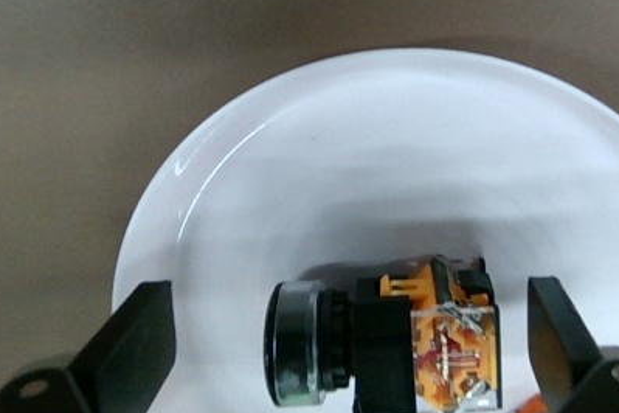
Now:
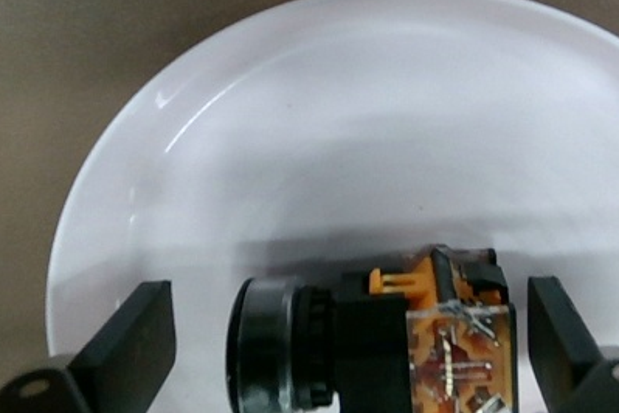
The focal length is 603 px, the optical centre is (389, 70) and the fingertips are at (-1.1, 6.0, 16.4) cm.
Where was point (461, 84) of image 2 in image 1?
[456, 122]
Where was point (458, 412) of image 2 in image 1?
[452, 392]
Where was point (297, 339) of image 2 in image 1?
[321, 332]
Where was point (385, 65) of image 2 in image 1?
[393, 108]
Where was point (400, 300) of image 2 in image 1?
[405, 301]
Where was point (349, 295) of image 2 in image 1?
[363, 297]
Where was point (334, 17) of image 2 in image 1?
[351, 70]
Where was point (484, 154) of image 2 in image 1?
[475, 178]
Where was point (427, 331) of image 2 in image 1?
[427, 327]
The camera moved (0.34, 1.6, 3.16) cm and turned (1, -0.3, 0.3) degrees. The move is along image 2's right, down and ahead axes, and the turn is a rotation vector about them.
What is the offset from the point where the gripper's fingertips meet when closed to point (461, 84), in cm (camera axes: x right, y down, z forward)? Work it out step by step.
In image 1: (456, 122)
Lens distortion: small
With the camera's turn undone = (456, 122) rotated by (-1, 0.3, -0.3) degrees = (460, 132)
Shift in y = 132 - 84 = 48 px
Pixels from centre = 132 - 70 = 62 px
Depth = (focal length * move down - pixels from centre * move ahead) / shift = (603 * 1.6 - 62 * 3.16) / 48 = (964.8 - 195.92) / 48 = 768.88 / 48 = 16.0 cm
Right of the camera = (x - centre x) * depth / focal length = (461 - 389) * 16.0 / 603 = 1.9 cm
Down from the camera = (y - centre y) * depth / focal length = (84 - 70) * 16.0 / 603 = 0.4 cm
From the fingertips = (right, down, depth) - fingertips = (1.9, 0.4, 16.0) - (-1.1, 6.0, 16.4) = (3.0, -5.6, -0.4) cm
Is that point where the fingertips would close? no
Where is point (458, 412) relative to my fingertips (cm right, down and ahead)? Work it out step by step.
In image 1: (452, 392)
Lens distortion: small
With the camera's turn undone = (452, 392) rotated by (-1, 0.3, -0.3) degrees = (458, 405)
Shift in y = 405 - 412 = -7 px, too small to triangulate
Depth by eye ≈ 14.5 cm
Right of the camera = (x - centre x) * depth / focal length = (458 - 389) * 14.5 / 603 = 1.7 cm
Down from the camera = (y - centre y) * depth / focal length = (412 - 70) * 14.5 / 603 = 8.2 cm
From the fingertips = (right, down, depth) - fingertips = (1.7, 8.2, 14.5) - (-1.1, 6.0, 16.4) = (2.8, 2.2, -1.9) cm
Is that point where the fingertips would close? no
